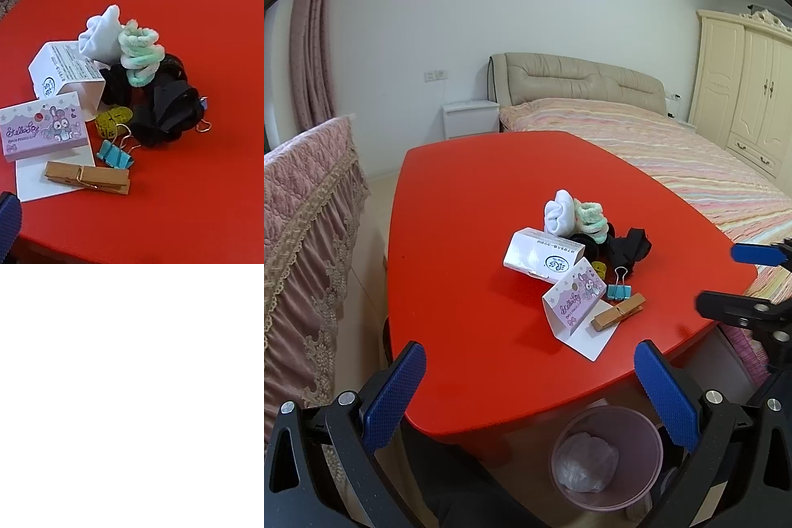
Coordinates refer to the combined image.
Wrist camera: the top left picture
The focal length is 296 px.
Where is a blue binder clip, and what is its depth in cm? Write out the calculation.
Position in the image: (114, 156)
Endpoints: (111, 141), (134, 160)
Apparent size = √((134 - 111)² + (160 - 141)²) = 30 px
True size ≈ 2.2 cm
Distance from the camera = focal length × true size / apparent size = 296 × 2.2 / 30 = 21.7 cm
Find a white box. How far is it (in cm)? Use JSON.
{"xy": [64, 75], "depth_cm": 21.5}
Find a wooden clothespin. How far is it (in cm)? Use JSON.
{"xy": [87, 176], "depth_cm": 19.7}
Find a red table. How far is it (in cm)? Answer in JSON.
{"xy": [262, 30], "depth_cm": 32.4}
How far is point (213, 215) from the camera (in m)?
0.187
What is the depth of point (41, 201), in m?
0.199
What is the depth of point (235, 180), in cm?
20.4
